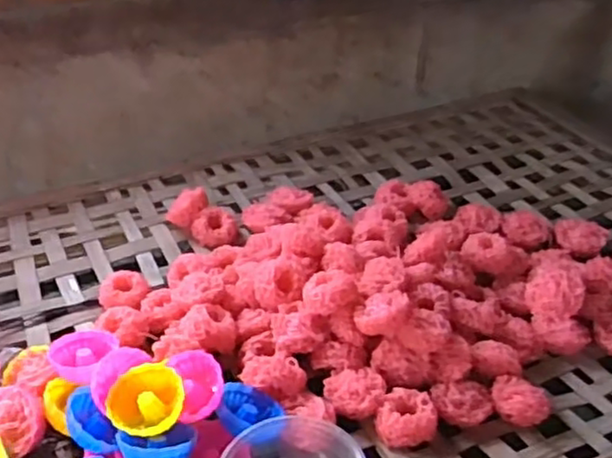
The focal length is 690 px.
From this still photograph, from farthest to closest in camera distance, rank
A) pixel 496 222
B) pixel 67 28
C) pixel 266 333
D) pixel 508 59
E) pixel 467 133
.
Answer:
pixel 508 59 → pixel 467 133 → pixel 67 28 → pixel 496 222 → pixel 266 333

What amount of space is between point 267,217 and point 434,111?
1.289 ft

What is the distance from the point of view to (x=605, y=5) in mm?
1228

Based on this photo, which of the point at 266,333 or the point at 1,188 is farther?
the point at 1,188

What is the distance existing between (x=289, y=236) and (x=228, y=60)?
0.397m

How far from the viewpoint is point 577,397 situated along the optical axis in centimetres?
65.2

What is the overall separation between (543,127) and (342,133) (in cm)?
29.9

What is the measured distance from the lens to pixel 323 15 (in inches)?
42.36

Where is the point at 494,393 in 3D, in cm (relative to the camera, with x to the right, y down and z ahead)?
(16.9, 15.0, 62.3)

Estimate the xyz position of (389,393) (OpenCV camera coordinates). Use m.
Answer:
(0.073, 0.147, 0.606)

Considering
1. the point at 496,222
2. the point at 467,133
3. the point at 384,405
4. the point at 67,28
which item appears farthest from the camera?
the point at 467,133

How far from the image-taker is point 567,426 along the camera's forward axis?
2.017ft

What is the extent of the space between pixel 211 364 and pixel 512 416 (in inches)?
10.53

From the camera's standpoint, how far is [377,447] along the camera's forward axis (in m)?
0.584

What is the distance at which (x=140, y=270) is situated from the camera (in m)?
0.764

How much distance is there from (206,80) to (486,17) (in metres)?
0.464

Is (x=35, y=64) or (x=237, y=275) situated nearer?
(x=237, y=275)

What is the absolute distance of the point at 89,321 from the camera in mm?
695

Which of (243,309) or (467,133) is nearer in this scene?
(243,309)

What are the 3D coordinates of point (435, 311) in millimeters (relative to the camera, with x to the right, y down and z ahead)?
(122, 80, 659)

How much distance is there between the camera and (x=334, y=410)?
0.600m

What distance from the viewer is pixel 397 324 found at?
620 mm

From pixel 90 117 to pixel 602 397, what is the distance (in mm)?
759
